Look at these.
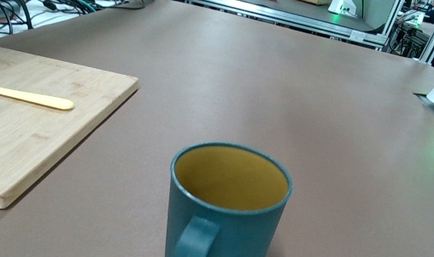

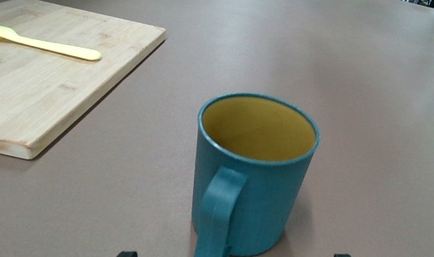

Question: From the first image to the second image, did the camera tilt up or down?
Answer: down

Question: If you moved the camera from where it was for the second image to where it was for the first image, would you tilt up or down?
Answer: up

